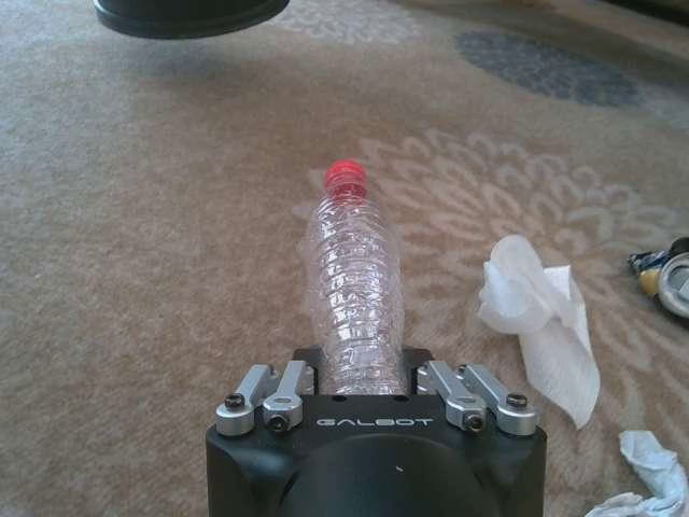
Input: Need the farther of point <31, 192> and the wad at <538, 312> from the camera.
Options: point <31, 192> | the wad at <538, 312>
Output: point <31, 192>
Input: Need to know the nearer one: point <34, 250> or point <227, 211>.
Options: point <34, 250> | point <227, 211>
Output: point <34, 250>
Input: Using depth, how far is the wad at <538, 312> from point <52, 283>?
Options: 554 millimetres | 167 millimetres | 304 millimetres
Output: 304 millimetres
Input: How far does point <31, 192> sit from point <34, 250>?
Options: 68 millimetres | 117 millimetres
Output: 68 millimetres
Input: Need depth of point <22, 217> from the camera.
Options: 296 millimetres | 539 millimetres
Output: 296 millimetres
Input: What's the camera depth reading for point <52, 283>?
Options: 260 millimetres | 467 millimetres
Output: 260 millimetres
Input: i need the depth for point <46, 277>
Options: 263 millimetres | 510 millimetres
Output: 263 millimetres
